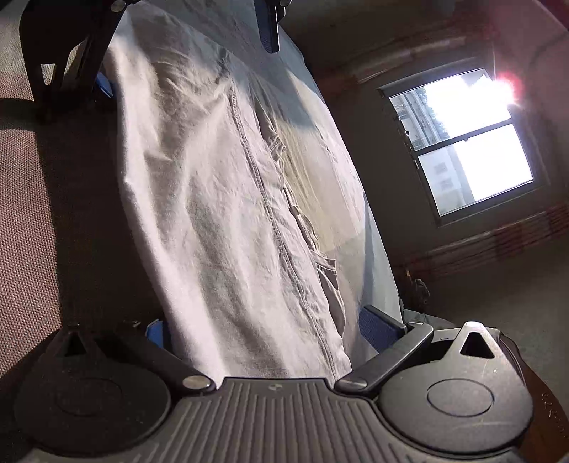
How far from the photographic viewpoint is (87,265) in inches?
4.20

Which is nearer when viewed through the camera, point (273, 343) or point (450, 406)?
point (450, 406)

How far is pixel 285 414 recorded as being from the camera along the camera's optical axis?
0.048 m

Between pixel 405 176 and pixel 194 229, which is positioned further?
pixel 405 176

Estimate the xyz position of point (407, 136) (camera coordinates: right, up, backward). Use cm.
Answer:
(129.7, 105.3, -221.9)

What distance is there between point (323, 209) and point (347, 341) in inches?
9.05

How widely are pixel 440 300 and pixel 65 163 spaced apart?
8.988 ft

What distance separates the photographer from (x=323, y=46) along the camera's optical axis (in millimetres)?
2101

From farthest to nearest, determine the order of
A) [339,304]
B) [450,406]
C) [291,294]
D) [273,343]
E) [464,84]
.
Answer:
[464,84]
[339,304]
[291,294]
[273,343]
[450,406]

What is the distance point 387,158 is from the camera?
229.9 cm

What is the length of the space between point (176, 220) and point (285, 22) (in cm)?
245.9

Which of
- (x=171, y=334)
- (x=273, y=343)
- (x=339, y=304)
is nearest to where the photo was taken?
(x=171, y=334)

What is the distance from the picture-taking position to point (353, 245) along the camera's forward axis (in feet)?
1.930

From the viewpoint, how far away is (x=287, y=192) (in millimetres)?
349

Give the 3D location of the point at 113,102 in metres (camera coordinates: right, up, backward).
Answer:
(-0.112, 0.098, -0.138)

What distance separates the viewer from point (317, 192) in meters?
0.470

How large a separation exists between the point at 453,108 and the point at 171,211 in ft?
9.826

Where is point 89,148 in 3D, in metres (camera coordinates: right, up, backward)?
(-0.109, 0.056, -0.120)

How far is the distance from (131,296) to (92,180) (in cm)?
6.8

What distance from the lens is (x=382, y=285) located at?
2.719 ft

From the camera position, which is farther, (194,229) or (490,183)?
(490,183)

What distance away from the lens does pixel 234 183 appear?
24.7 centimetres

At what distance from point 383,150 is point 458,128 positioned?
910mm
